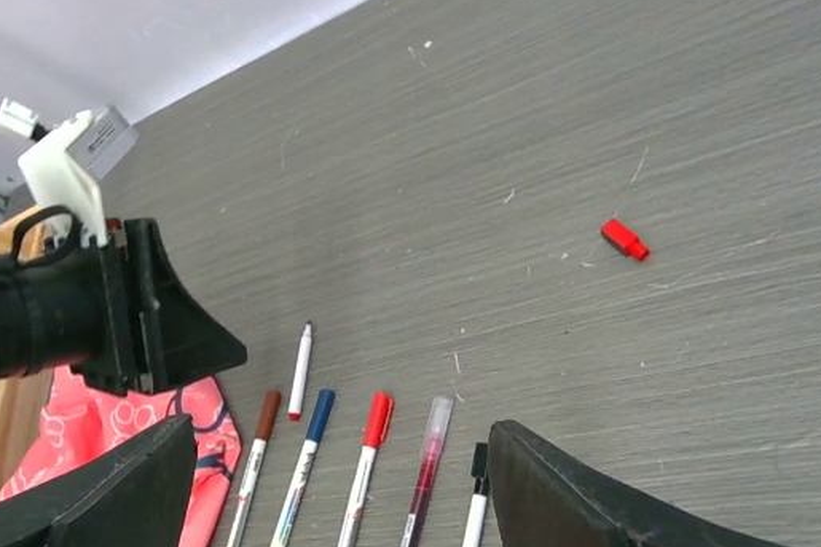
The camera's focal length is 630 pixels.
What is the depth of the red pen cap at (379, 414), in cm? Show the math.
Actual size ≈ 4.0 cm
Opposite edges: (372, 447), (385, 393)
Size in pixels = √((385 - 372)² + (447 - 393)²) = 56 px
Depth = focal length × actual size / size in pixels = 630 × 4.0 / 56 = 45.0 cm
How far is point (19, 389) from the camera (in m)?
0.681
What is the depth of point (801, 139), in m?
0.379
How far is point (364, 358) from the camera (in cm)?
49.3
